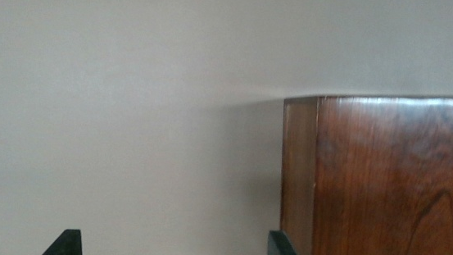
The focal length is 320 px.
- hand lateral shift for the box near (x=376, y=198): 23.8 centimeters to the right
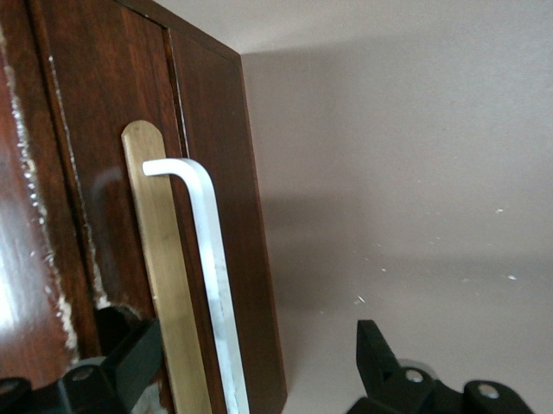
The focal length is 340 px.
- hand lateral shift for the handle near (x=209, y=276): 2.5 centimeters to the left
